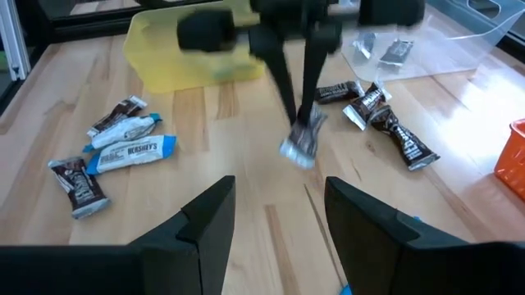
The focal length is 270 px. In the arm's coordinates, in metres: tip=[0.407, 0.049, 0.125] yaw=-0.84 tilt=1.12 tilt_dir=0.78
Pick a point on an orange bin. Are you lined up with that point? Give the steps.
Orange bin: at (509, 170)
Going straight down, the gripper lands at: (289, 287)
Error right in the image ~ 0.207 m
Error up in the image ~ 0.088 m
Image right, in the arm's axes = (cos(yaw), sin(yaw)) = (cos(-0.84), sin(-0.84)) = (0.667, -0.745)
Image up, in the arm's axes = (-sin(yaw), cos(yaw)) = (0.745, 0.667)
Move = error right * image right + error up * image up = 0.207 * (0.667, -0.745) + 0.088 * (0.745, 0.667) = (0.204, -0.096) m
New position = tip + move = (0.407, 0.049) + (0.204, -0.096) = (0.611, -0.047) m
Distance to move = sqrt(0.204**2 + (-0.096)**2) = 0.225 m
Lined up (within 0.02 m)? 0.225 >= 0.02, so no
